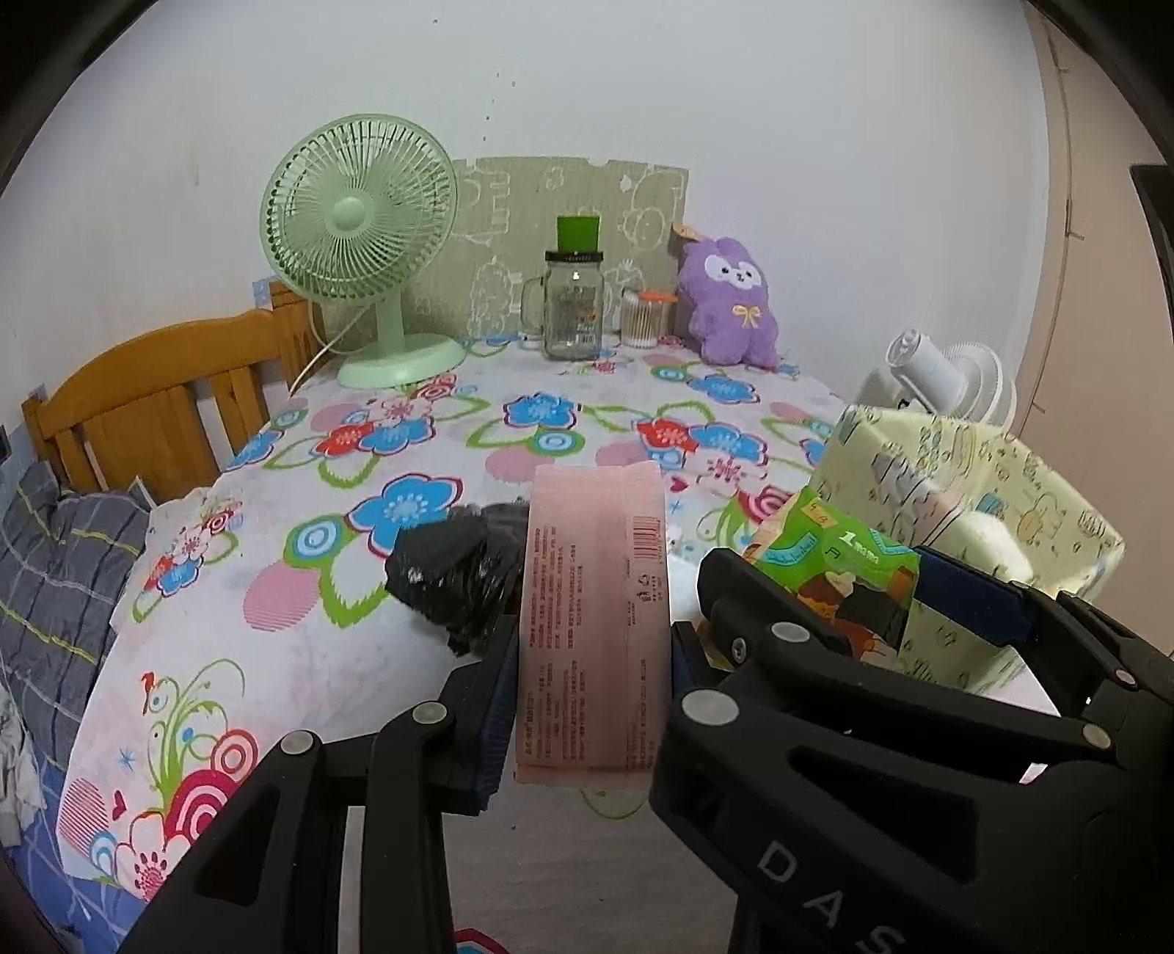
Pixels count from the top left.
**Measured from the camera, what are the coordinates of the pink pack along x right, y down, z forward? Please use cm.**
(0.0, 2.7, 10.9)

